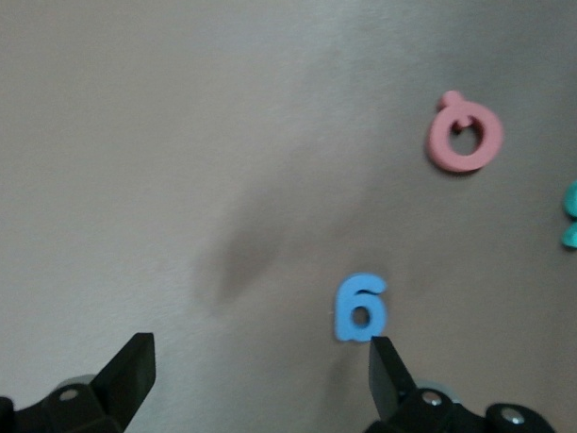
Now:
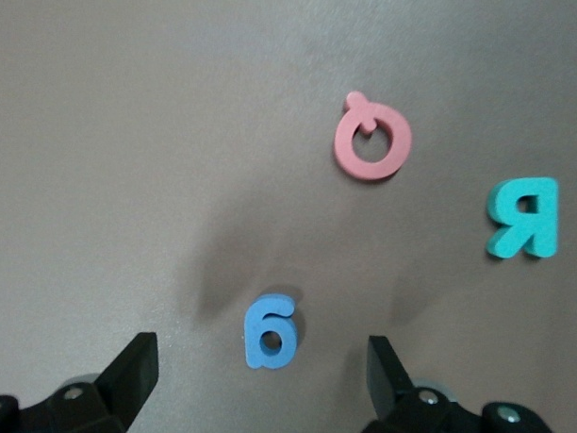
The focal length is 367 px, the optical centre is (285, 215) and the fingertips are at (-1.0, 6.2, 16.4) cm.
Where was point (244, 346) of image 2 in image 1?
[333, 320]
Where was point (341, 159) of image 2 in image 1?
[436, 151]
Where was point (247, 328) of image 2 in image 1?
[339, 303]
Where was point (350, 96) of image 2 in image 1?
[446, 95]
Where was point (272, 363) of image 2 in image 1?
[362, 336]
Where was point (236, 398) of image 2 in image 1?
[321, 370]
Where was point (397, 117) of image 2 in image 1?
[490, 115]
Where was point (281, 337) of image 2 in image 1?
[371, 312]
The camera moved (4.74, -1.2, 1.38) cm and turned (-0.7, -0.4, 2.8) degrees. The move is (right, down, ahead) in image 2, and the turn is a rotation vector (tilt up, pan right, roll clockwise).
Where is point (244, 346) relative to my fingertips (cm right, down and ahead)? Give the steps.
In image 1: (333, 320)
Lens distortion: small
With the camera's turn undone = (333, 320) rotated by (0.7, 0.4, -2.8) degrees = (340, 313)
Shift in x = 340 - 244 = 96 px
Pixels from centre = 340 - 285 = 55 px
Depth = (focal length * move right - pixels from centre * move ahead) / shift = (367 * 4.74 - 55 * 1.38) / 96 = (1739.58 - 75.9) / 96 = 1663.68 / 96 = 17.3 cm
Right of the camera = (x - centre x) * depth / focal length = (244 - 285) * 17.3 / 367 = -1.9 cm
Down from the camera = (y - centre y) * depth / focal length = (346 - 215) * 17.3 / 367 = 6.2 cm
From the fingertips = (right, down, depth) - fingertips = (-1.9, 6.2, 17.3) - (-1.0, 6.2, 16.4) = (-0.9, 0.0, 0.9) cm
Would closing now pinch that exact spot? maybe
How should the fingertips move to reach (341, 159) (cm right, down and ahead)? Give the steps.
In image 1: (436, 151)
Lens distortion: small
With the camera's turn undone = (436, 151) rotated by (0.7, 0.4, -2.8) degrees = (436, 139)
Shift in x = 436 - 341 = 95 px
Pixels from centre = 436 - 285 = 151 px
Depth = (focal length * move right - pixels from centre * move ahead) / shift = (367 * 4.74 - 151 * 1.38) / 95 = (1739.58 - 208.38) / 95 = 1531.2 / 95 = 16.1 cm
Right of the camera = (x - centre x) * depth / focal length = (341 - 285) * 16.1 / 367 = 2.5 cm
Down from the camera = (y - centre y) * depth / focal length = (159 - 215) * 16.1 / 367 = -2.5 cm
From the fingertips = (right, down, depth) - fingertips = (2.5, -2.5, 16.1) - (-1.0, 6.2, 16.4) = (3.5, -8.7, -0.3) cm
Would closing now pinch that exact spot? no
